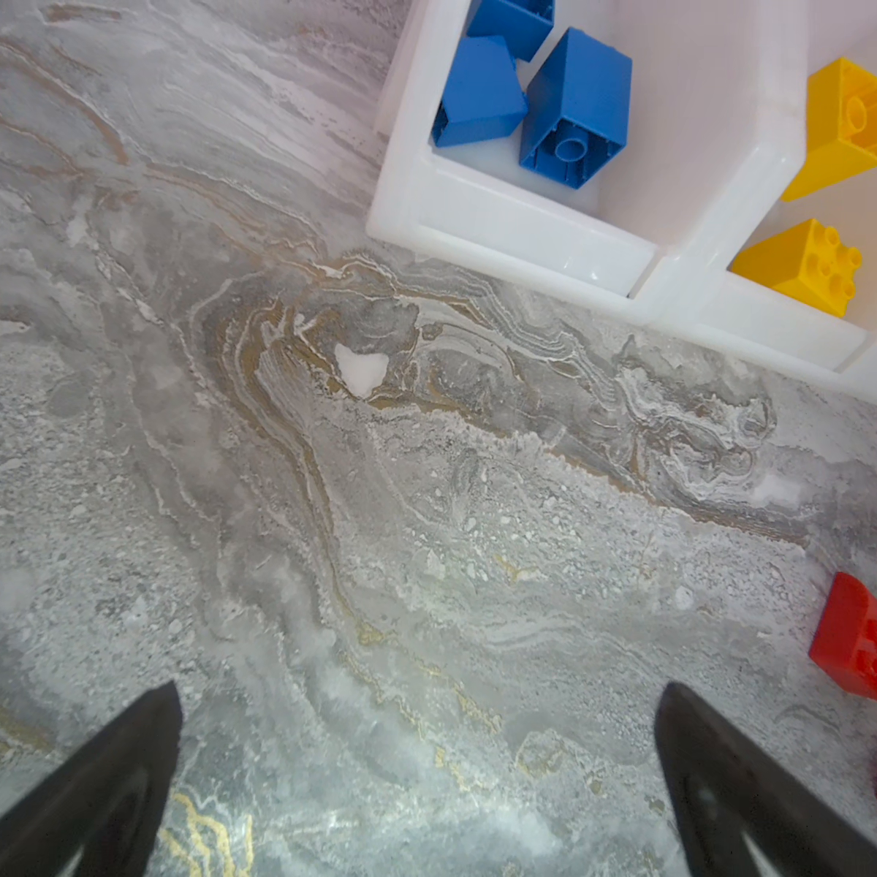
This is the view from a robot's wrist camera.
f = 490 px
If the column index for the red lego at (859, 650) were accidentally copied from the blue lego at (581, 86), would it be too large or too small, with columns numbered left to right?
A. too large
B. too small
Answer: B. too small
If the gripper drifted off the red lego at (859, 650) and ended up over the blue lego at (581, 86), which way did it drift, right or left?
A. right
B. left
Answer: B. left
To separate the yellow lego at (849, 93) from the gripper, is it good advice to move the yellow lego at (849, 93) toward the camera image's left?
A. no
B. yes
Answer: A. no
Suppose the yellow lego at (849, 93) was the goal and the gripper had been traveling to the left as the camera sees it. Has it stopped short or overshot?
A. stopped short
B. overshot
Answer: B. overshot
